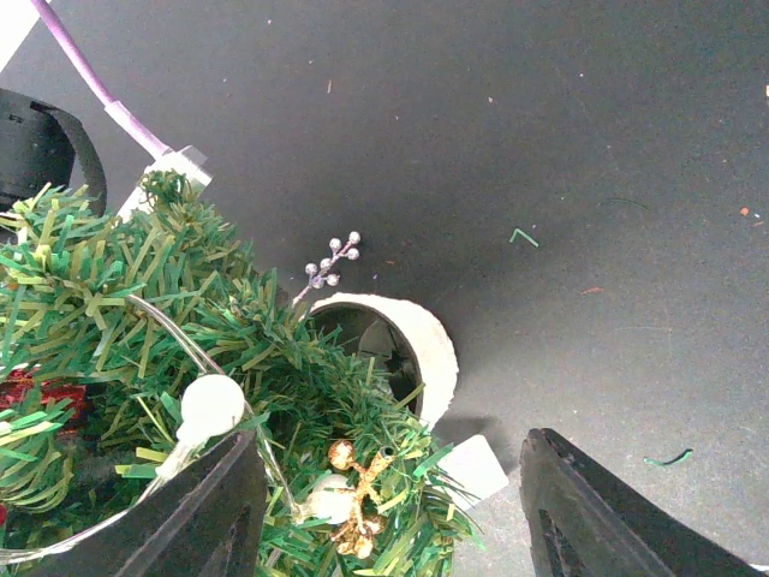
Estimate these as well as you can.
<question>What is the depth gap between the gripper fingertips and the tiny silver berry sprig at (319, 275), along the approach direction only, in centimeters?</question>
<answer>about 25 cm</answer>
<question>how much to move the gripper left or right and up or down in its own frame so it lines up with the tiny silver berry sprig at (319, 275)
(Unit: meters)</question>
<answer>left: 0.05 m; down: 0.07 m</answer>
